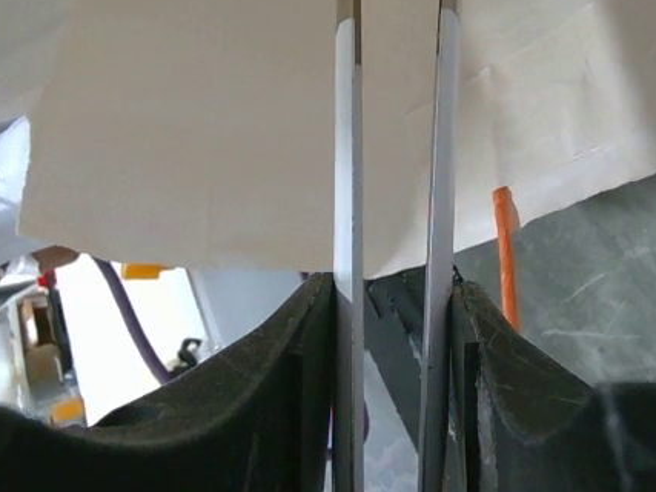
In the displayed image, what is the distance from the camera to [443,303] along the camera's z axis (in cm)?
12.8

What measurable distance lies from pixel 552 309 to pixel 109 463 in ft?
0.789

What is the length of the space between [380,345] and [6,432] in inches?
14.81

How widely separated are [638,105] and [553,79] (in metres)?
0.028

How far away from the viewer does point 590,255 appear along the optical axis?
237 mm

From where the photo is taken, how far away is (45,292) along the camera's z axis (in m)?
3.263

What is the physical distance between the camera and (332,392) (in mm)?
128

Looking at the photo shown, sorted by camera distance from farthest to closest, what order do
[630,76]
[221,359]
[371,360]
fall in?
1. [371,360]
2. [630,76]
3. [221,359]

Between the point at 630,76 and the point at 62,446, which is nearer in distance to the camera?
the point at 62,446

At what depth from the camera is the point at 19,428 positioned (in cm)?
3.9

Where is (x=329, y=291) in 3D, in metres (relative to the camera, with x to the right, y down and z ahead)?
(0.001, 0.009, 0.135)

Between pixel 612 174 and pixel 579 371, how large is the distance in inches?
3.56

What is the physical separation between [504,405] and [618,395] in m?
0.043

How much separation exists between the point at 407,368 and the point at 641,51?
0.787 ft

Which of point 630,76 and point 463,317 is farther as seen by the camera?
point 630,76

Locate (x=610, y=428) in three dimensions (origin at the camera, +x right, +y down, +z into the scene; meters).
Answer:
(0.014, 0.009, 0.033)

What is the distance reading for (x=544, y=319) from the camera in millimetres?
269

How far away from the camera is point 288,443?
0.295ft

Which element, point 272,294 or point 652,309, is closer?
point 652,309

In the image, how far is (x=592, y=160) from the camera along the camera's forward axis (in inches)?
8.07

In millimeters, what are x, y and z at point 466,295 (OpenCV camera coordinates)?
(27, 10, 126)

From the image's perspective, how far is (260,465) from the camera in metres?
0.075

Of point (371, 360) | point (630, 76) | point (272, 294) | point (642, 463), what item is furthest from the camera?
point (272, 294)
